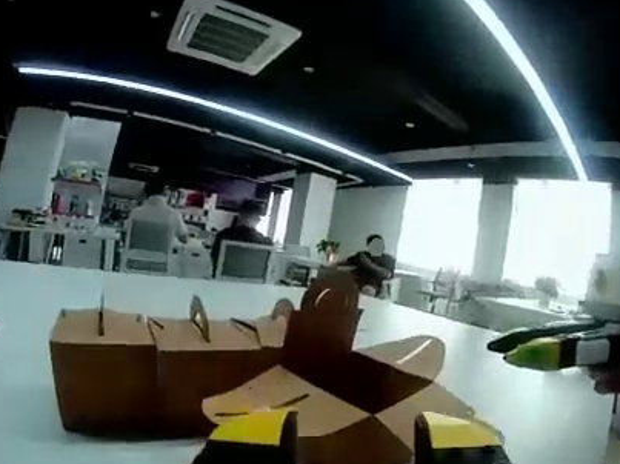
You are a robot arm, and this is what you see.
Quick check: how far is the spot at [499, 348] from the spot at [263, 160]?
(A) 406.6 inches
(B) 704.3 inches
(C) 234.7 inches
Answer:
C
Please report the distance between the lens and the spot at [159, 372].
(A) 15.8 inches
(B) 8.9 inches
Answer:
B
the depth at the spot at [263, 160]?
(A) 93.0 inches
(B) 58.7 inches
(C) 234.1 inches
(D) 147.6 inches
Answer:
C
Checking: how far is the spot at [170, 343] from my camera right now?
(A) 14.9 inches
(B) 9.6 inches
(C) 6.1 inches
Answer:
B
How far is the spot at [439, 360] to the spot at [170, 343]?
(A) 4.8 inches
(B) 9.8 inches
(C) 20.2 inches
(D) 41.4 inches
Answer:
B
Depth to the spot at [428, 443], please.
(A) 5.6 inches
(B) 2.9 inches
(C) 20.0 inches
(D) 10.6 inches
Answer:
B
